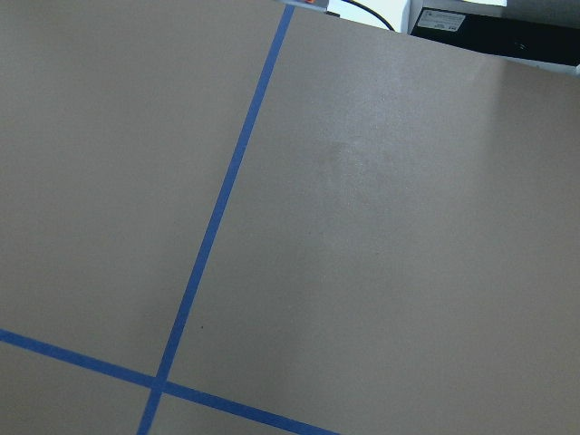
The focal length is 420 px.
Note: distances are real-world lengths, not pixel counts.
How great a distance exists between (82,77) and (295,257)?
11.38 inches

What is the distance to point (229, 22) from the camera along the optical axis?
447mm

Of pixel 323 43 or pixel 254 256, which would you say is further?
pixel 323 43

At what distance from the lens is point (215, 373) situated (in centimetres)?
37.0

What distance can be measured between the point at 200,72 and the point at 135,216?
163 mm

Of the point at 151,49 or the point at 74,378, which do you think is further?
the point at 151,49

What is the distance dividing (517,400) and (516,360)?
0.034 m

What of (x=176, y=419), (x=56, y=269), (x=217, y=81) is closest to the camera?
(x=176, y=419)

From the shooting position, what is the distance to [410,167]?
0.413 metres

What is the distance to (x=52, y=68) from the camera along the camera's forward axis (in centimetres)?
43.4

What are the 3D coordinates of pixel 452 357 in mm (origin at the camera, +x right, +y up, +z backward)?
(146, -127, -374)

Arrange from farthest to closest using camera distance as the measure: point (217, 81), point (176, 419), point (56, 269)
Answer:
point (217, 81) > point (56, 269) > point (176, 419)

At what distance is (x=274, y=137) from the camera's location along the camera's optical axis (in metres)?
0.419

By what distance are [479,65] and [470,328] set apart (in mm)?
269

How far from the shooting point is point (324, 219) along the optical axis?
401 mm

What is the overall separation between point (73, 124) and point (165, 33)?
0.441ft

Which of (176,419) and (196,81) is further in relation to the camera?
(196,81)

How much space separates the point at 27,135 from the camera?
417mm

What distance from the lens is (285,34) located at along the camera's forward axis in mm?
444

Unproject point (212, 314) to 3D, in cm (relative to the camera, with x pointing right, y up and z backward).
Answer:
(-7.1, -8.9, -38.1)

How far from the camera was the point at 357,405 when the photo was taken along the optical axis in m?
0.365

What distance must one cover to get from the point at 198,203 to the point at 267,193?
68 millimetres

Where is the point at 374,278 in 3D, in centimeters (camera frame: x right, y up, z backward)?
(7.9, -5.8, -38.9)
